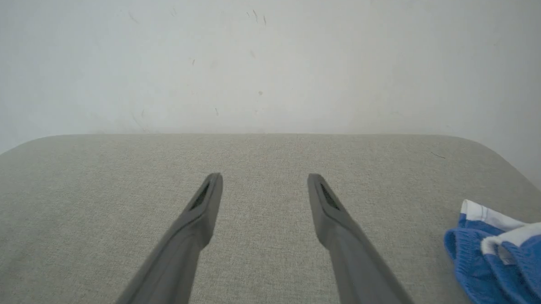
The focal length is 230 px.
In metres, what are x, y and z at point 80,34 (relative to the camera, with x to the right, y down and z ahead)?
(-0.477, -0.296, 0.556)

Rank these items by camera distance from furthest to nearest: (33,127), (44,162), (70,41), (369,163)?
(33,127)
(70,41)
(44,162)
(369,163)

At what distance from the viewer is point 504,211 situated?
0.248 metres

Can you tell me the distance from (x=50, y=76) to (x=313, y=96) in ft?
2.528

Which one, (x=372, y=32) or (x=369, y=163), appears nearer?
(x=369, y=163)

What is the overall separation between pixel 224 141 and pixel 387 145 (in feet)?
0.979

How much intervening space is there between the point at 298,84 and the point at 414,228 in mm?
390

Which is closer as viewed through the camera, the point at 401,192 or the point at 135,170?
the point at 401,192

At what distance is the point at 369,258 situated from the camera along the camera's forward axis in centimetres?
6.3

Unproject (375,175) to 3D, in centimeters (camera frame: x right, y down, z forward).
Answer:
(14.7, 3.2, 31.3)

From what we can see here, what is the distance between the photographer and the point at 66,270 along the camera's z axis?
216 millimetres

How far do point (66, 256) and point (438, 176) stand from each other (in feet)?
1.556

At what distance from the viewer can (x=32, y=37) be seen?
0.584m

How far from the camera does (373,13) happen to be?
0.432 metres

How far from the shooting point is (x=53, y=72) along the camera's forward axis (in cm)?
63.6

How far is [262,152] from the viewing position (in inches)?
15.20

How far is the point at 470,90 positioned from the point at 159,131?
0.788 metres

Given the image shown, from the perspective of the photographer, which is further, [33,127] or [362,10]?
[33,127]

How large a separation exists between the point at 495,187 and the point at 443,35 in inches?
11.91

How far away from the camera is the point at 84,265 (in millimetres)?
218

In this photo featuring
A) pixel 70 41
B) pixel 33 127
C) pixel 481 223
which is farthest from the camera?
pixel 33 127

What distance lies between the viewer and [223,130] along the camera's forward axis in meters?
0.635

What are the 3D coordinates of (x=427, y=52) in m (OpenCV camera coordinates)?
(0.308, -0.196, 0.447)
